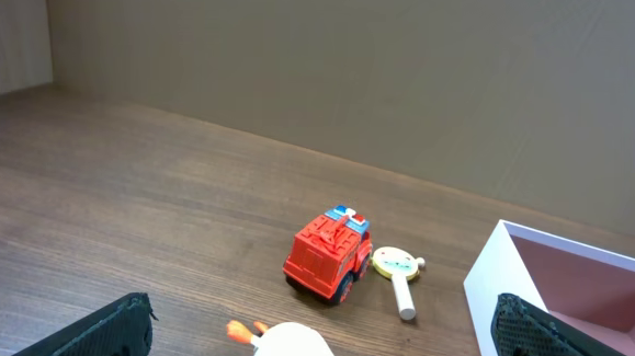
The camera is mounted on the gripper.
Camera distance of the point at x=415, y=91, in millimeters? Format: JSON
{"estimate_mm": 560}
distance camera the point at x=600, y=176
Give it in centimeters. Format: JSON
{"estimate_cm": 57.3}
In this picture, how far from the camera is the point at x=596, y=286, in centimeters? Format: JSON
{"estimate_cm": 36.1}
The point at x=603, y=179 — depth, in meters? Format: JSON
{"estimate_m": 0.575}
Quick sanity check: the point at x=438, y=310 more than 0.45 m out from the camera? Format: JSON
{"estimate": false}
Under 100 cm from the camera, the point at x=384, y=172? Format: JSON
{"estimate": true}
